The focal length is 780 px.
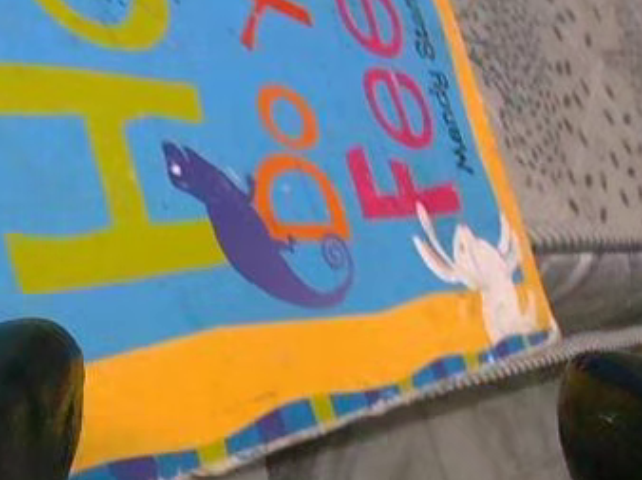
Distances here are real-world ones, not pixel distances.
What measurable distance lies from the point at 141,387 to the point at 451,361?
0.09 meters

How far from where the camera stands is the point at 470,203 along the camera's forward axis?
8.71 inches

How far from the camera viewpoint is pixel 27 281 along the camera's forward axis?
112 mm

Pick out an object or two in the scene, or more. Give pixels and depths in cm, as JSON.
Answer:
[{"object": "book", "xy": [171, 154], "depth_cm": 14.2}]

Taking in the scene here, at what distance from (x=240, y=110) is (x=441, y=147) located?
0.08 m

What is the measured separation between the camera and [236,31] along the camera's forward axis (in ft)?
0.55

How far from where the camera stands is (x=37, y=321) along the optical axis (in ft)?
0.33

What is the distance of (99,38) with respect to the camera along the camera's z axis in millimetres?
138

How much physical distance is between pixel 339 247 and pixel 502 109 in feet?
0.51

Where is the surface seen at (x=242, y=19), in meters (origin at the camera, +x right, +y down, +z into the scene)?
(-0.017, -0.047, 0.170)

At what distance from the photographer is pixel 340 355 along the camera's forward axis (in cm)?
16.1

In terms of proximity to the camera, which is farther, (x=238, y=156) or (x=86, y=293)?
(x=238, y=156)

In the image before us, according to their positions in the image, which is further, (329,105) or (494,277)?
(494,277)

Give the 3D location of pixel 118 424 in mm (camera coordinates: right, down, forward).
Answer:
(-31, 29, 116)

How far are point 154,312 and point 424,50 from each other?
13.3cm

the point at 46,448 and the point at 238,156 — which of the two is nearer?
the point at 46,448

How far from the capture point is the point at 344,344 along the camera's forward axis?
0.16m

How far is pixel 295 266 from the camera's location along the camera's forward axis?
15.9 centimetres
